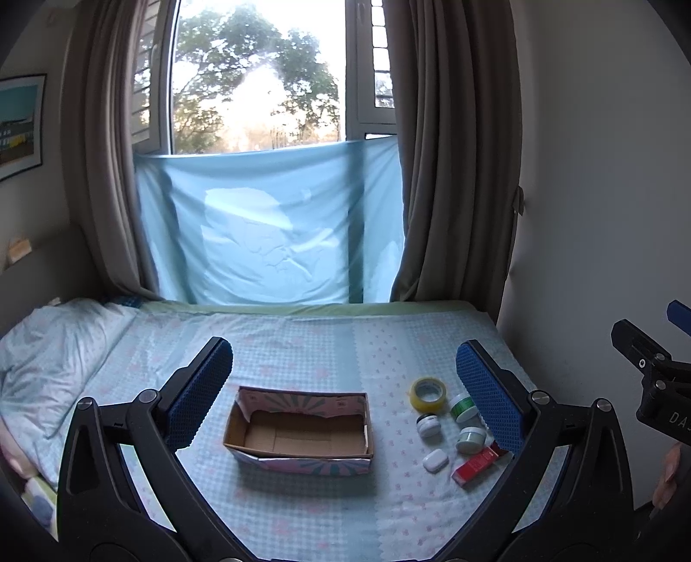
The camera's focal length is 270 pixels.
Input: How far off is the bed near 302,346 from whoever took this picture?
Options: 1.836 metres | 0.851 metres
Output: 0.851 metres
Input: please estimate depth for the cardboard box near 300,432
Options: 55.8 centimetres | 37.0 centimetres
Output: 55.8 centimetres
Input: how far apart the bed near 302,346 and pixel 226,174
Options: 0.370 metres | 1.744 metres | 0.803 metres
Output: 0.803 metres
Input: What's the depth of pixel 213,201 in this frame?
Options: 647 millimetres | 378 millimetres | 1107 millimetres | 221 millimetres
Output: 1107 millimetres
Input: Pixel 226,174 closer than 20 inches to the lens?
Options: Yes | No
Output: No
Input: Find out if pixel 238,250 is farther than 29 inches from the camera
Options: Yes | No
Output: Yes
